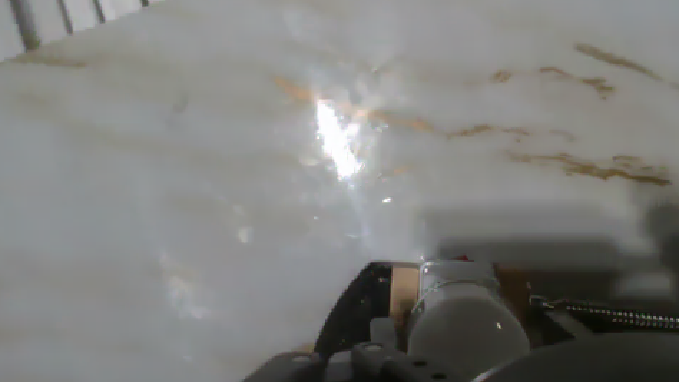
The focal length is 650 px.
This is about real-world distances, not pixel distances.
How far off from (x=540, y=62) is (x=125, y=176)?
24.2 centimetres

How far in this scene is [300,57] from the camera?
0.366 metres

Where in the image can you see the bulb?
(466, 326)

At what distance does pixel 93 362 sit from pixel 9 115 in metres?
0.147

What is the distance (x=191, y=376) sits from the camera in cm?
36.7

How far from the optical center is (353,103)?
1.195 ft

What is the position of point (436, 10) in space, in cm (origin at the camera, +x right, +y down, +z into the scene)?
(5.5, -10.2, 36.3)

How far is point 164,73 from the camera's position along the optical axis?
0.369 meters

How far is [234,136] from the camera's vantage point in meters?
0.367

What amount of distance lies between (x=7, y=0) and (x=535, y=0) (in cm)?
29.8

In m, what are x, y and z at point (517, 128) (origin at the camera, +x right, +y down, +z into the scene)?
(0.100, -0.035, 0.361)

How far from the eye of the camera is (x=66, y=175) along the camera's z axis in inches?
14.57

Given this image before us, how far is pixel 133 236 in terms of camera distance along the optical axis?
368 millimetres

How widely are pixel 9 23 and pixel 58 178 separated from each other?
0.304 ft

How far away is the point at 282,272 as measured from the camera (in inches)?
14.39
